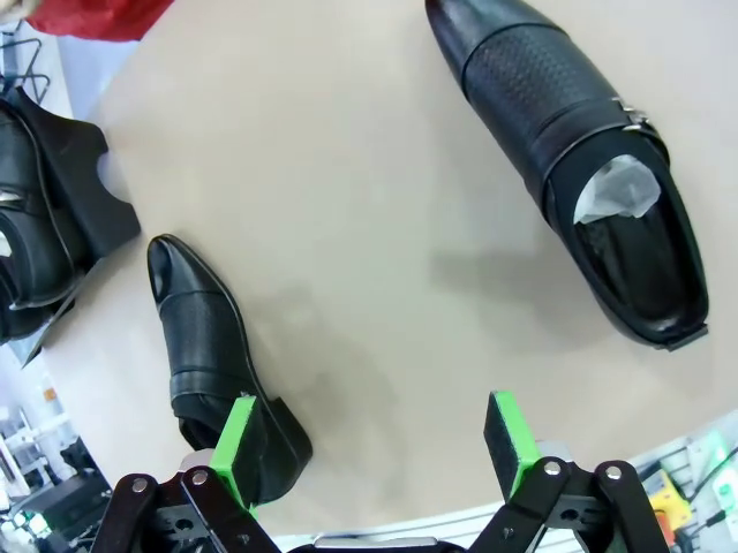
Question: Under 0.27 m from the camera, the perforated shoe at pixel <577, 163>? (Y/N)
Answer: Y.

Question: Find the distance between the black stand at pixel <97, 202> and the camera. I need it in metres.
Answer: Around 0.381 m.

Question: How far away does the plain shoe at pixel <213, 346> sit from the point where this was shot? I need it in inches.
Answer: Around 13.7 in.

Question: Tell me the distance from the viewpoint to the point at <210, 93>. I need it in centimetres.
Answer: Around 35.0 cm.

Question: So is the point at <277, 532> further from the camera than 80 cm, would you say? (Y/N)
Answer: N.

